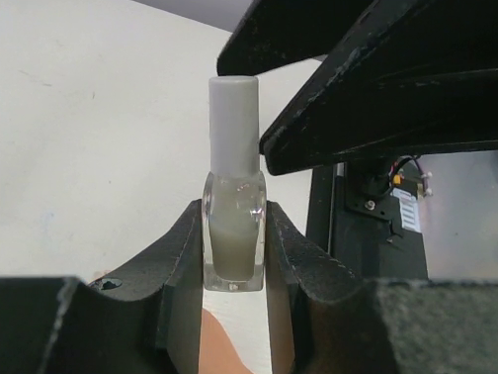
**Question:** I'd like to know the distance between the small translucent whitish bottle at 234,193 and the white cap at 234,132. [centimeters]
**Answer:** 1.9 centimeters.

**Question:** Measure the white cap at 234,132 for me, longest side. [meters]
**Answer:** 0.030 meters.

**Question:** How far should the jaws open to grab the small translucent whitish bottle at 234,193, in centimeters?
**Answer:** 1.9 centimeters.

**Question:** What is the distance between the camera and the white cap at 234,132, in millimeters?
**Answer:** 115 millimeters.

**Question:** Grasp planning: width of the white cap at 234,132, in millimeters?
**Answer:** 15 millimeters.

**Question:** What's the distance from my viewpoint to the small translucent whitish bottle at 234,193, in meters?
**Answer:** 0.120 meters.

